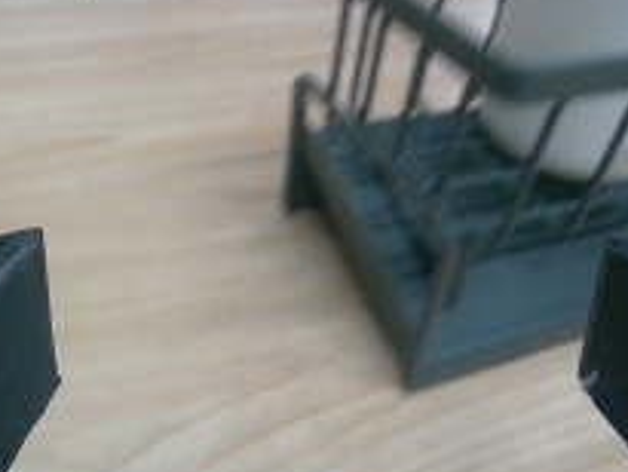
(1) Less than 8 in from the camera: is that where the spot at (283, 1) is? (yes/no)
Solution: No.
(2) Where in the image can you see the basket?
Solution: (525, 265)
